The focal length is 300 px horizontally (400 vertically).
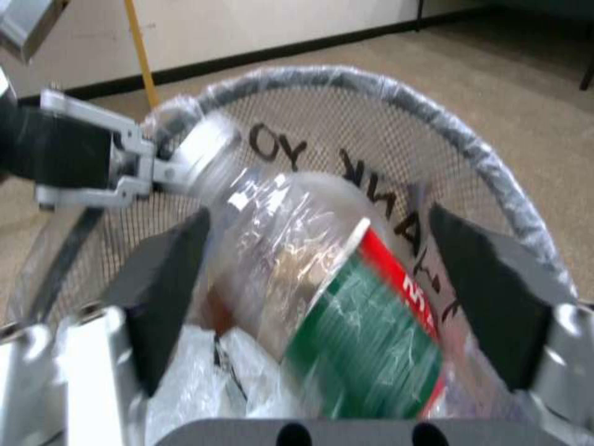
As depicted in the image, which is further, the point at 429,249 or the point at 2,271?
the point at 2,271

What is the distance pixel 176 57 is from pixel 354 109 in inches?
58.60

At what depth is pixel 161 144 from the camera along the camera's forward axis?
0.651ft

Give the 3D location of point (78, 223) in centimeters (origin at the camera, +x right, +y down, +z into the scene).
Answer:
(-12.4, 0.1, 16.8)

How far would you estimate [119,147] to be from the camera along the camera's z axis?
0.578 feet

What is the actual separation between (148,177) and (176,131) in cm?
3.2

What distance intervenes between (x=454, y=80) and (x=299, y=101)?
1406mm

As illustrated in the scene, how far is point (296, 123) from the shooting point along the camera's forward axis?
221 millimetres

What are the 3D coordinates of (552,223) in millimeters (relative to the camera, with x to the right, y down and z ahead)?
(615, 6, 729)

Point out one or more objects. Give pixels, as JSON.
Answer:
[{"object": "plastic bottle", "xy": [309, 297]}]

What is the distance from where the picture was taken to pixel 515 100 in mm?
1183

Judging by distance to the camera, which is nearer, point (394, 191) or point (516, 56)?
point (394, 191)

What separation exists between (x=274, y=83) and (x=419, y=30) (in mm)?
2068

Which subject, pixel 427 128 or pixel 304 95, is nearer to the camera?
pixel 427 128

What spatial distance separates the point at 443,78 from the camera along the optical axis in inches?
54.26

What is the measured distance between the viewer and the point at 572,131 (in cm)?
100.4

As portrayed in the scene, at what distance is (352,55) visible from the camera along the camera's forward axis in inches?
64.73

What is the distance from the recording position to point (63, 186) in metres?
0.153
